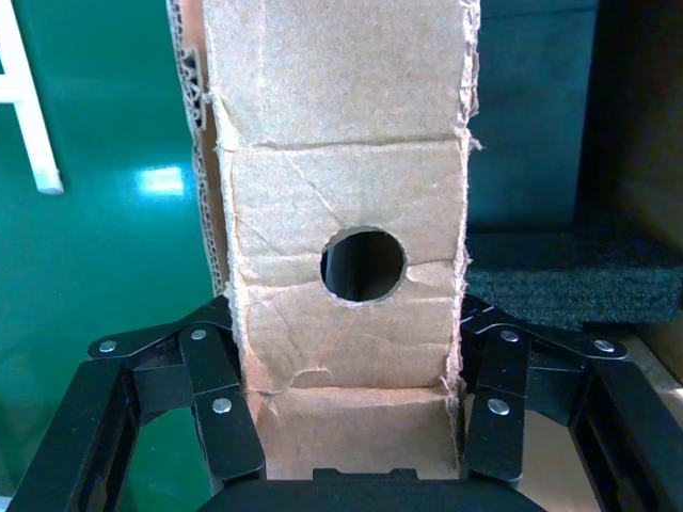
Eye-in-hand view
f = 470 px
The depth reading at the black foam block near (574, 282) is 14 inches.
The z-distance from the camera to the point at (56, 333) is 63 inches.
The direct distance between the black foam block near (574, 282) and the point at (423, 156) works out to 11 inches.
